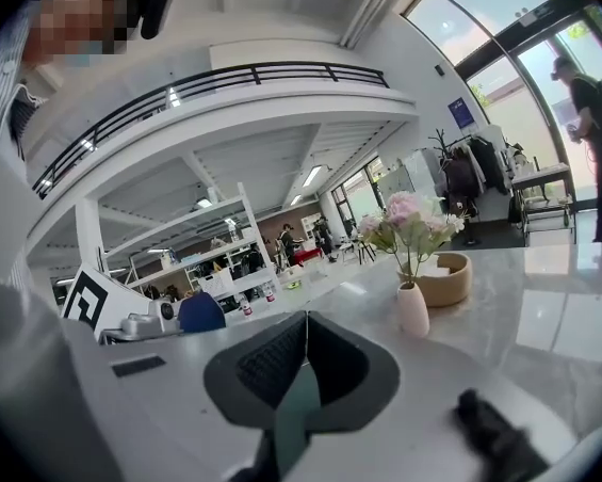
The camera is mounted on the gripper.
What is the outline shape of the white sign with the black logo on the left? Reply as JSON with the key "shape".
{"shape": "four-sided"}
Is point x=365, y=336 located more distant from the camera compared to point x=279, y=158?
No
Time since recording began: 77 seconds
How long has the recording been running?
77 seconds
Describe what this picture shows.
A wide-angle view from a gripper over a shiny tabletop looks out into a bright, high-ceilinged workspace with shelves, a railed upper level, large windows and a few people.
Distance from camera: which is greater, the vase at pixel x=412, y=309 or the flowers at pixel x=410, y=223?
vase
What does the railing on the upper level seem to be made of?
It seems to be made of black-painted metal.
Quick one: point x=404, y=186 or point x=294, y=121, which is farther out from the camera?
point x=404, y=186
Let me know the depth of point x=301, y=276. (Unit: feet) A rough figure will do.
8
